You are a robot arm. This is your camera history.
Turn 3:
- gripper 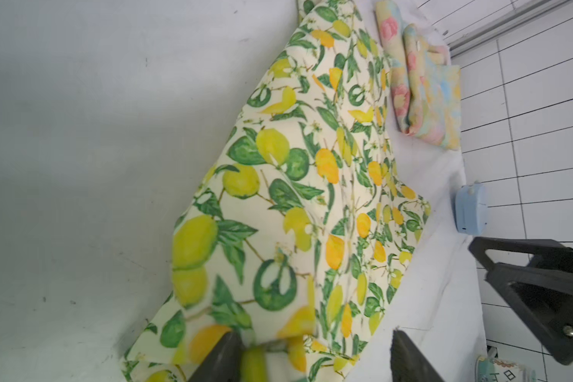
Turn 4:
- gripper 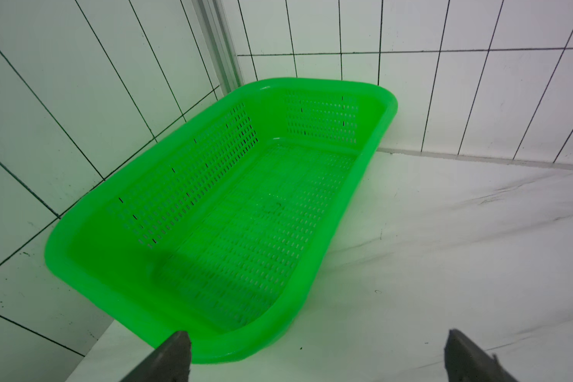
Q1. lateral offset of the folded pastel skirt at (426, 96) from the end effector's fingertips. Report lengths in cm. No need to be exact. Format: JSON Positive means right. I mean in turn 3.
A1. {"right_cm": 18}

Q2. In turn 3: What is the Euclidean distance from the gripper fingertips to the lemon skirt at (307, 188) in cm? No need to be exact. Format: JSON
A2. {"estimate_cm": 8}

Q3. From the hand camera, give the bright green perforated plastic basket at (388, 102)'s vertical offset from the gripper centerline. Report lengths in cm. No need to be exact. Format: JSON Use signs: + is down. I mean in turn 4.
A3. {"down_cm": -4}

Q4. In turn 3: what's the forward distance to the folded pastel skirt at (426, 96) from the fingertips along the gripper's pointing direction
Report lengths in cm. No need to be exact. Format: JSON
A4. {"estimate_cm": 35}

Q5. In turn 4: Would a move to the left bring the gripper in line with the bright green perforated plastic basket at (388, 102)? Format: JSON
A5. {"estimate": false}

